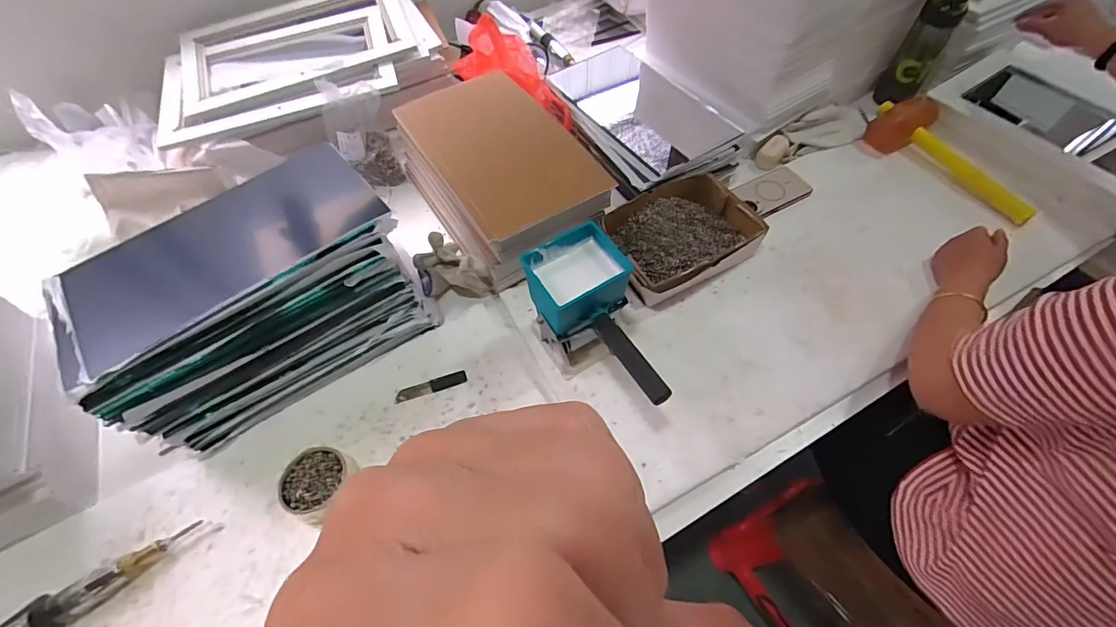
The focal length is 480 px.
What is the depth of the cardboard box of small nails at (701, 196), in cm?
77.6
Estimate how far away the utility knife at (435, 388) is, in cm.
68.8
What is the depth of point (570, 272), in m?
0.565
